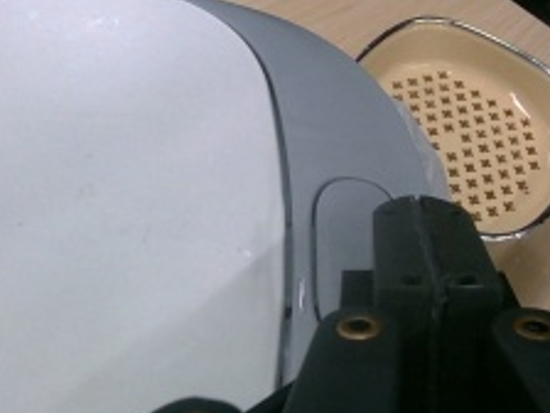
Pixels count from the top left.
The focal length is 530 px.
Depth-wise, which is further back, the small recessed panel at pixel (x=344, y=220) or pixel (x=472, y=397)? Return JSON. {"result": "small recessed panel at pixel (x=344, y=220)"}
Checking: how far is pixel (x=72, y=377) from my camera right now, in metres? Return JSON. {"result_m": 0.088}
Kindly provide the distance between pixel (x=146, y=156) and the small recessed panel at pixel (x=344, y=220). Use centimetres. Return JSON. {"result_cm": 4.8}
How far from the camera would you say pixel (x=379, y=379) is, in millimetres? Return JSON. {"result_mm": 58}
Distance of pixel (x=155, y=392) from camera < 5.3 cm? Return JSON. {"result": false}
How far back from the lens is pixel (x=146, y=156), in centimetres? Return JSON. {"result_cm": 12.9}
